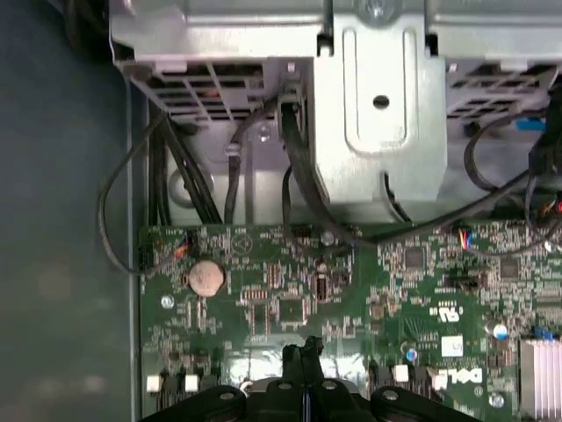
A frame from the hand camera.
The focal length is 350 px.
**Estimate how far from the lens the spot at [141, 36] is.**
124 millimetres

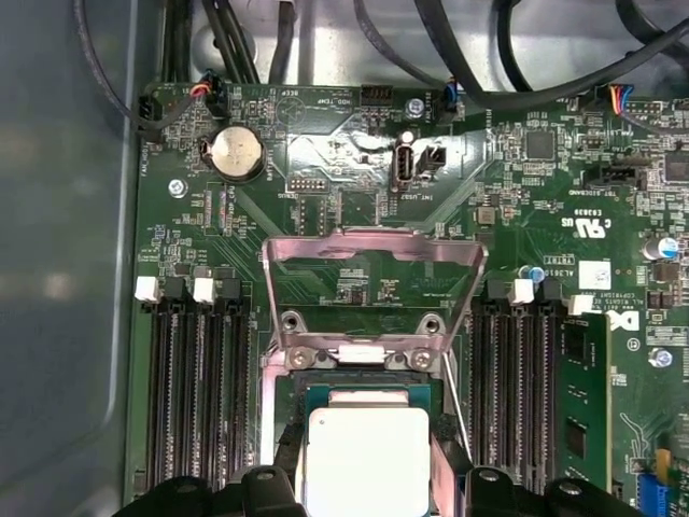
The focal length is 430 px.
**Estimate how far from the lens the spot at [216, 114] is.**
170 millimetres

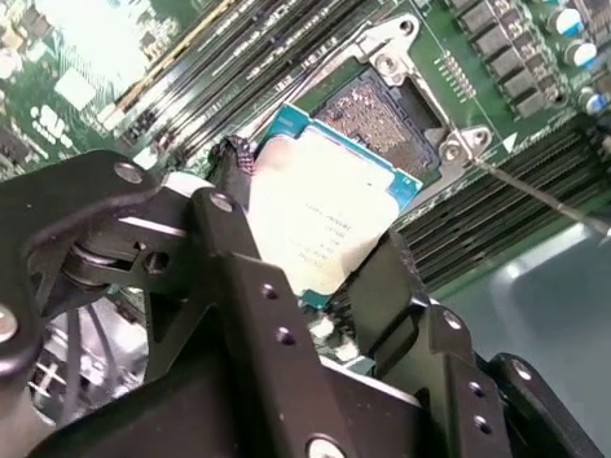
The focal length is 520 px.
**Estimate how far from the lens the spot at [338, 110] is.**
211 millimetres

